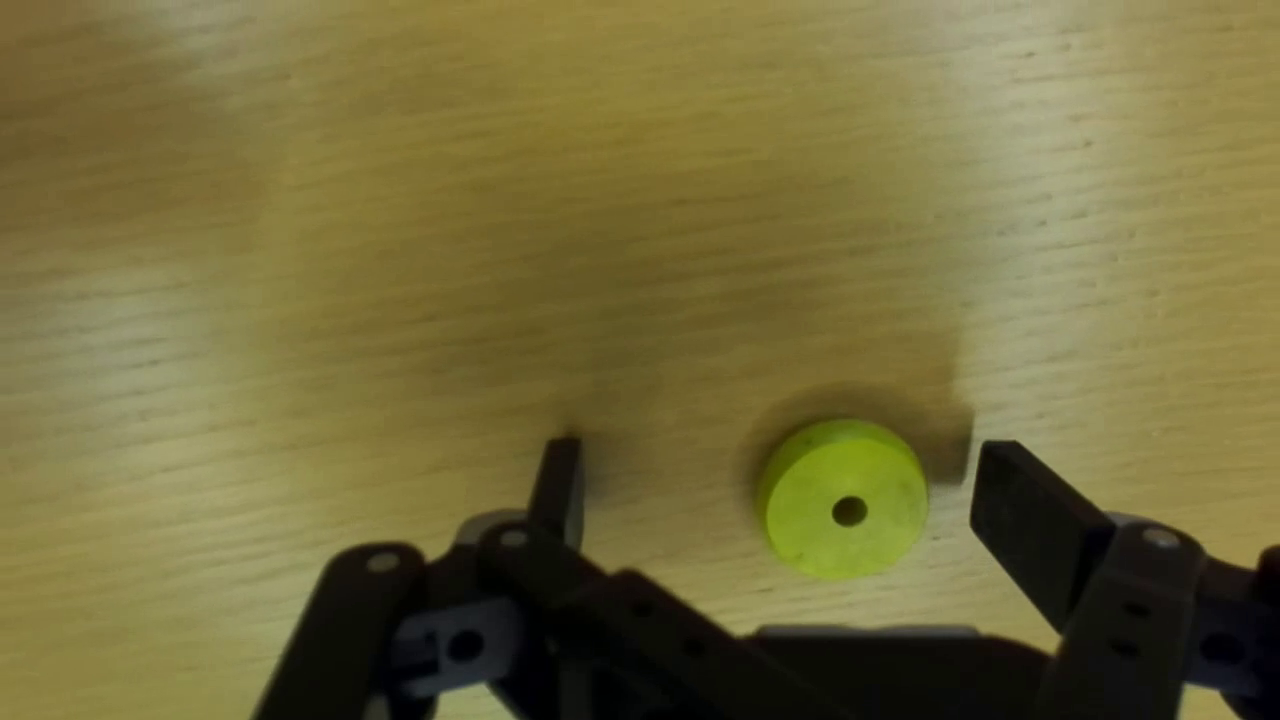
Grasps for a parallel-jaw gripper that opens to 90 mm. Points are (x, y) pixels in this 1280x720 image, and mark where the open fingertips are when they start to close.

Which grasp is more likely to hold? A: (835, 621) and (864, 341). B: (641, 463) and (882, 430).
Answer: A

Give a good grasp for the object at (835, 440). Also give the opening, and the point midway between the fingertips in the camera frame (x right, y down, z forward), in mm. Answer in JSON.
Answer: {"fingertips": [[720, 551], [957, 426]], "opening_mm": 60, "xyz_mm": [43, 29, 166]}

